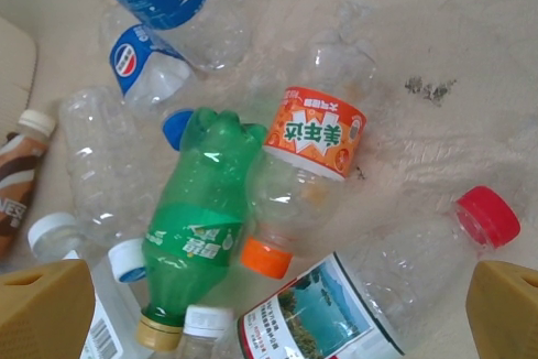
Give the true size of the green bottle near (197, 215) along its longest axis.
5.6 inches
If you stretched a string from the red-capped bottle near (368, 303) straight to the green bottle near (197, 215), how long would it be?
4.8 inches
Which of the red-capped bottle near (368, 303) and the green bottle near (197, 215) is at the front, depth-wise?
The red-capped bottle
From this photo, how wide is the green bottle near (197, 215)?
2.3 inches
